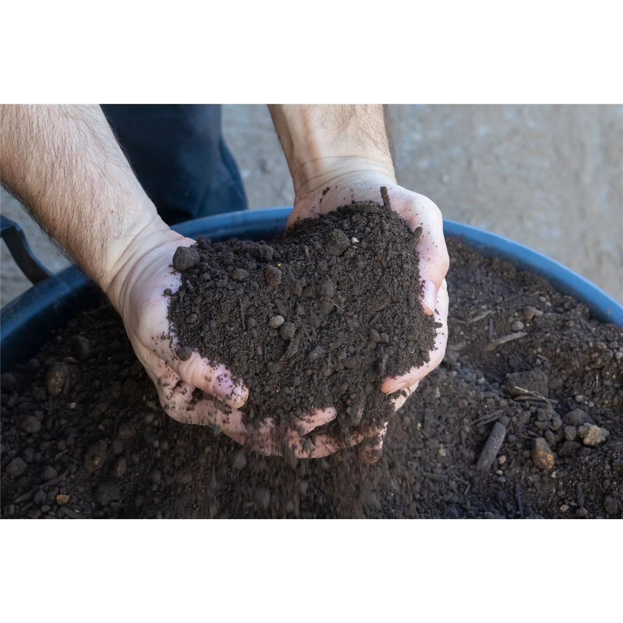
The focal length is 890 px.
[request] distance camera the pile of soil at pixel (309, 314)
[reply] 20.7 inches
[request] I need to know if the surface at (67, 279) is closer than 10 inches to the camera.
[reply] no
[request] The surface at (10, 435) — depth?
[reply] 23.2 inches
[request] What's the straight distance from the surface at (10, 435) over to the pile of soil at pixel (309, 314)?
[reply] 8.9 inches
[request] Can you tell how far the surface at (435, 274) is from the camera?
[reply] 21.7 inches
[request] How far into the scene is the surface at (386, 460), counting from the camera?
[reply] 22.7 inches
